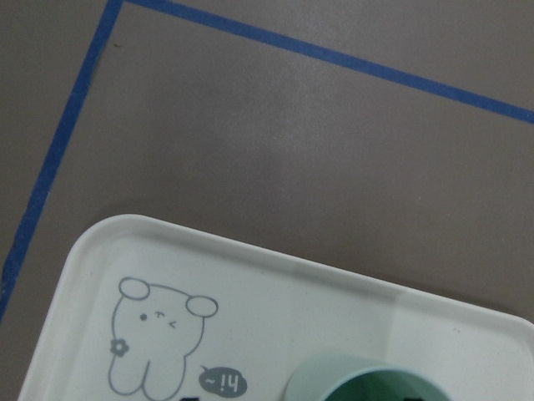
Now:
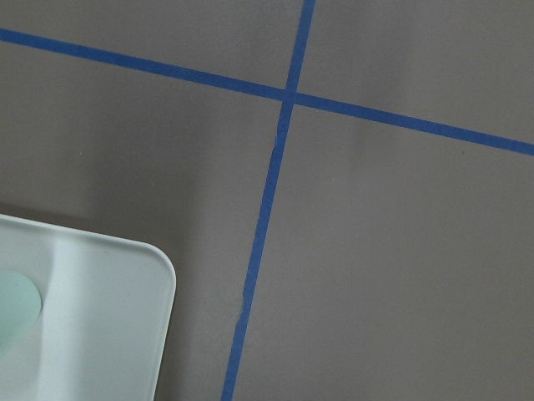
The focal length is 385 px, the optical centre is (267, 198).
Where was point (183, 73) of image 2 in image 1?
[530, 115]
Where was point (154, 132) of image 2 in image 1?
[503, 178]
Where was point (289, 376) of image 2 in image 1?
out of view
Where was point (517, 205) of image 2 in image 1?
out of view
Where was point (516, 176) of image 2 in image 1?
out of view
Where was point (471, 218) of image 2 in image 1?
out of view
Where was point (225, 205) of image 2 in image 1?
out of view
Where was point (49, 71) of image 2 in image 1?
[385, 100]
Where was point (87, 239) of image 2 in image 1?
[436, 310]
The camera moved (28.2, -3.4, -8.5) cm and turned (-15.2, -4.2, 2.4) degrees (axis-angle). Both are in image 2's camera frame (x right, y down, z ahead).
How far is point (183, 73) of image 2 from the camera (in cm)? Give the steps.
In image 1: (530, 115)
Lens distortion: small
With the camera's turn undone = (530, 115) rotated by (15.2, 4.2, -2.4) degrees = (599, -24)
Shift in x = 599 − 183 = 416 px
Pixels from centre = 599 − 267 = 332 px
Depth = (focal length × move right − pixels from centre × move ahead) ÷ shift = (385 × 28.2 − 332 × (-8.5)) ÷ 416 = (10857 − (-2822)) ÷ 416 = 13679 ÷ 416 = 32.9 cm
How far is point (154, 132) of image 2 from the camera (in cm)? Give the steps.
In image 1: (503, 178)
Lens distortion: small
With the camera's turn undone = (503, 178) rotated by (15.2, 4.2, -2.4) degrees = (555, 56)
Shift in x = 555 − 154 = 401 px
Pixels from centre = 555 − 267 = 288 px
Depth = (focal length × move right − pixels from centre × move ahead) ÷ shift = (385 × 28.2 − 288 × (-8.5)) ÷ 401 = (10857 − (-2448)) ÷ 401 = 13305 ÷ 401 = 33.2 cm
